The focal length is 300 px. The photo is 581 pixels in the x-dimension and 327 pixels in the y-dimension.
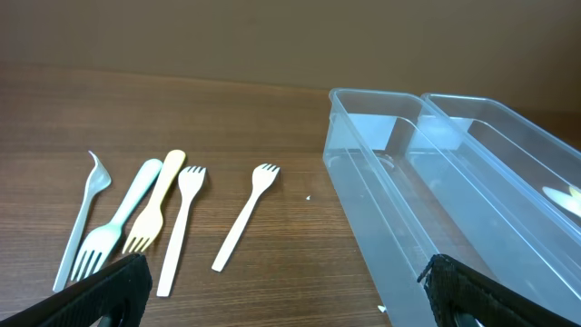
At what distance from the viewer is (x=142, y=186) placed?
1.046ft

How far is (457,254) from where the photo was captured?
1.028ft

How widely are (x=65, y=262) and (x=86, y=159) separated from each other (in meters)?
0.150

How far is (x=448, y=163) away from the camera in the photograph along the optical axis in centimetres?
34.8

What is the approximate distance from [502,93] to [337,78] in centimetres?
41.2

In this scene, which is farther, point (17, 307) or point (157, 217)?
point (157, 217)

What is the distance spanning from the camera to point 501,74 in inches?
25.94

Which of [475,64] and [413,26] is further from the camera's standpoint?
[475,64]

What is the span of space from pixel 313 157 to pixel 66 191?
29.3 cm

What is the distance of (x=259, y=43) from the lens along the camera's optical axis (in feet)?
1.805

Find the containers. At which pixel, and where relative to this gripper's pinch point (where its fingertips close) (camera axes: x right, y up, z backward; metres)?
(427,200), offset (0.176, -0.012, -0.283)

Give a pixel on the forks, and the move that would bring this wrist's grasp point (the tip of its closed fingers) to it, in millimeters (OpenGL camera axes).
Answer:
[155,218], offset (-130, -19, -190)

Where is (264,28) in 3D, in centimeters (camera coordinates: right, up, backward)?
(-4.8, 24.7, -53.5)

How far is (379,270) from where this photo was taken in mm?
259

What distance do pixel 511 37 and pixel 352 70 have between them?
0.339 meters

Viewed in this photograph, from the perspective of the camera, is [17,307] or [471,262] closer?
[17,307]

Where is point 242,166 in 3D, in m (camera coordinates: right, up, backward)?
(-0.062, -0.003, -0.380)

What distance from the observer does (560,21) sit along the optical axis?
597mm

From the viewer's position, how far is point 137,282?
0.088 m
